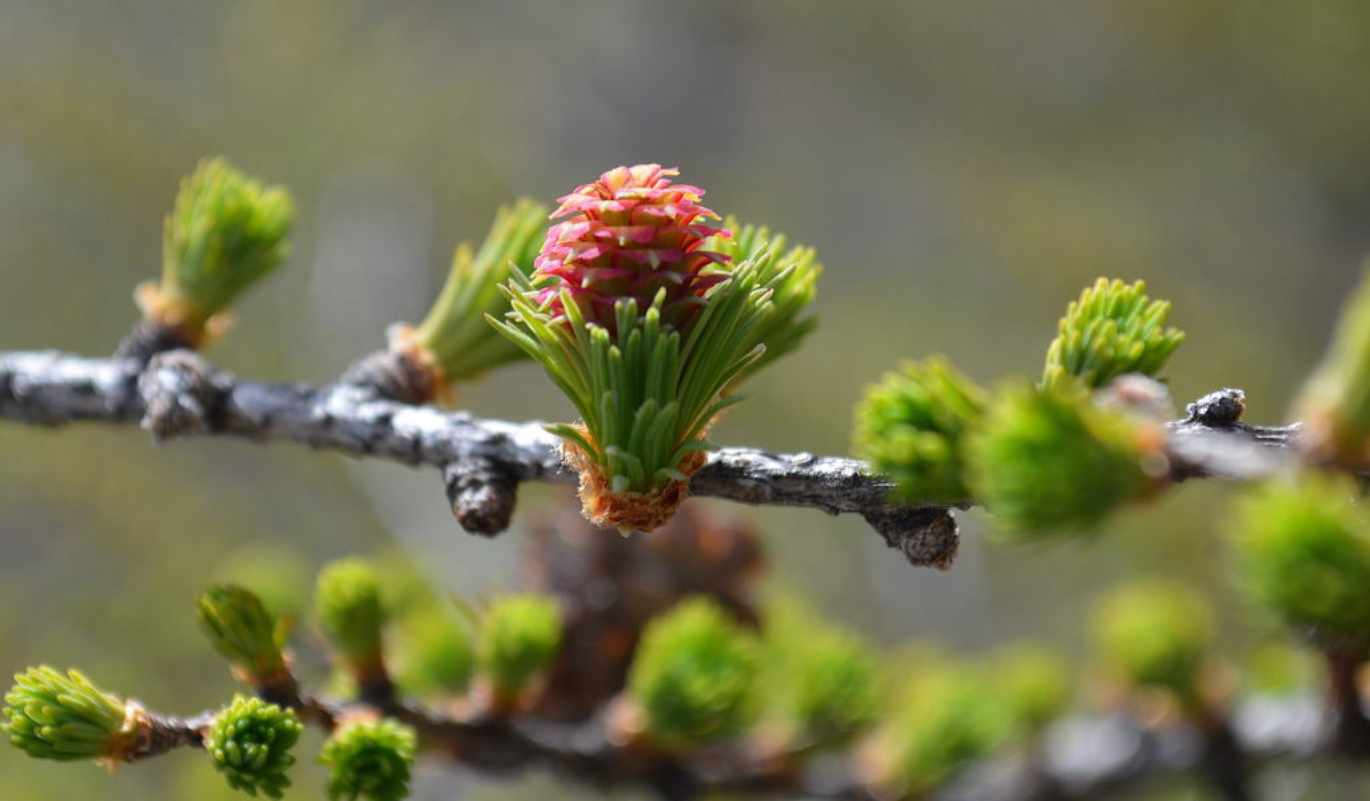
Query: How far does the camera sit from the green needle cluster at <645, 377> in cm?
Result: 11.6 cm
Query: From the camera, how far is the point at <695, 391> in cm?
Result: 11.8 cm
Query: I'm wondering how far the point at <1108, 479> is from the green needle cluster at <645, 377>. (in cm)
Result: 3.8 cm
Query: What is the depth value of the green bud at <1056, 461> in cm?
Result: 9.6 cm
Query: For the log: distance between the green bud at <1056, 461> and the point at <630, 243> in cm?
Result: 4.1 cm
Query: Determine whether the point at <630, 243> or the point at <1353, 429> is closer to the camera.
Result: the point at <1353, 429>
